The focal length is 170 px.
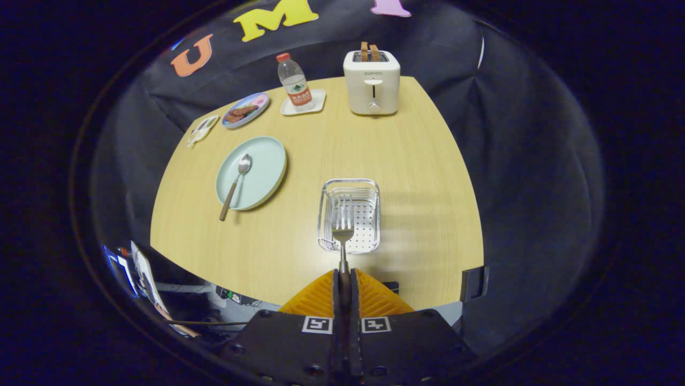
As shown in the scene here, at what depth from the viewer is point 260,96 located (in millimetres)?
495

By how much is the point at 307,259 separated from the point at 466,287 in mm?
289

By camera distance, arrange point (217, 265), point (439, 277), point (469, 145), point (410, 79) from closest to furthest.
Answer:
point (439, 277) → point (217, 265) → point (410, 79) → point (469, 145)

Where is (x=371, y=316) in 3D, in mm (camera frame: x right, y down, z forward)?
(13, 73, 70)

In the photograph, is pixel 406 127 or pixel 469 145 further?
pixel 469 145

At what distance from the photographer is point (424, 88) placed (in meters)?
0.598

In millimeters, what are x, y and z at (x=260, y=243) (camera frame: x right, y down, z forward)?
(-173, 106, 301)

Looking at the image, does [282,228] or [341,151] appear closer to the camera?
[282,228]

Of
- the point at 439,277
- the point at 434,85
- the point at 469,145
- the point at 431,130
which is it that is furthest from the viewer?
the point at 469,145

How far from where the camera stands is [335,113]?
427mm

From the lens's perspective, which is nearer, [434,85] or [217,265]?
[217,265]

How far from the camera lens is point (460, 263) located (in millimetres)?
237

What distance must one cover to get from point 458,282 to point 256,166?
52.1 cm

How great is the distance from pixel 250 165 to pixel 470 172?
3.159 ft

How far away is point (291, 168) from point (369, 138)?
195 mm

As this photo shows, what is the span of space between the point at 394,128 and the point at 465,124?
2.042 ft

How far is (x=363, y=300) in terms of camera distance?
88mm

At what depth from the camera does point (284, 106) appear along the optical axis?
463 mm

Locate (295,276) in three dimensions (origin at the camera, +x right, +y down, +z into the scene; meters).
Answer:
(-0.093, 0.165, 0.268)

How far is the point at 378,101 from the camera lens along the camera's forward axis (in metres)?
0.339

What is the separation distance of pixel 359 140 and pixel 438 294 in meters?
0.398

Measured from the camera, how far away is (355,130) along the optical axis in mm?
394

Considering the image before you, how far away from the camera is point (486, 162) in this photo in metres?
0.599
